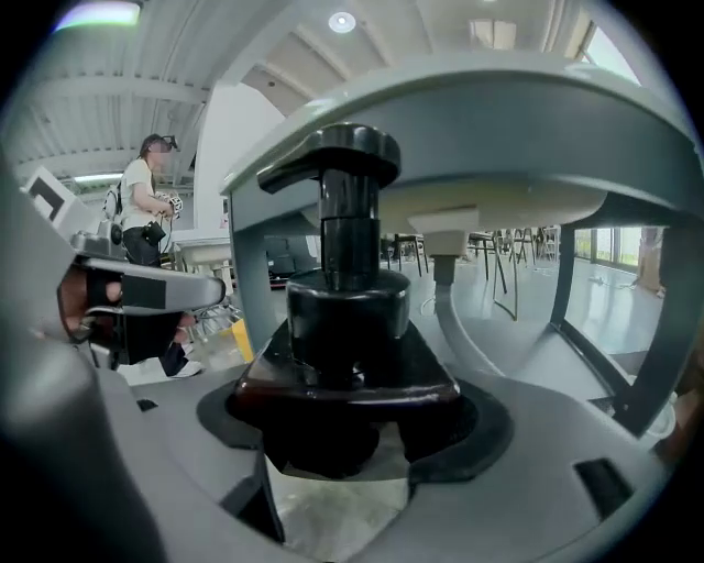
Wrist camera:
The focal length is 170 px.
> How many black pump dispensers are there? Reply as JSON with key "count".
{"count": 1}
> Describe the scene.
A wide fisheye view shows a gripper around a glossy black pump dispenser, in front of the underside of a basin on a grey frame. Behind it is a bright room with a pale floor, a white ceiling and some chairs or stools. A person in a cap and light top stands on the left.
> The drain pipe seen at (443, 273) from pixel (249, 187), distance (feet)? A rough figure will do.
My estimate is 1 ft.
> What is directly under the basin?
A pale, curved pipe
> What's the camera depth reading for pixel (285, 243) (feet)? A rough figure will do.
Approximately 5 ft.
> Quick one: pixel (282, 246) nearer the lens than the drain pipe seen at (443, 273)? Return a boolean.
false
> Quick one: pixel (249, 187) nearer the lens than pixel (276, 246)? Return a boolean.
true
